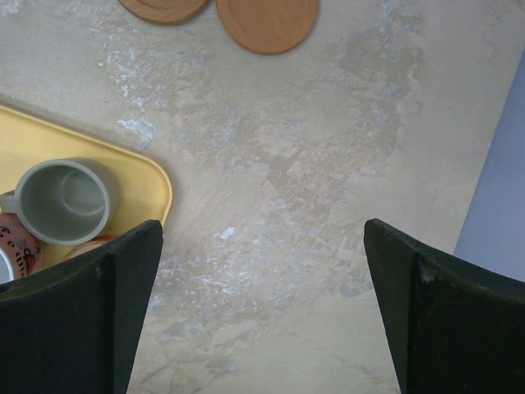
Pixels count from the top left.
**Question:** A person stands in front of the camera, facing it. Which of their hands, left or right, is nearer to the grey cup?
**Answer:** right

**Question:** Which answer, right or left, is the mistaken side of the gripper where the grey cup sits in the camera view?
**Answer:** right

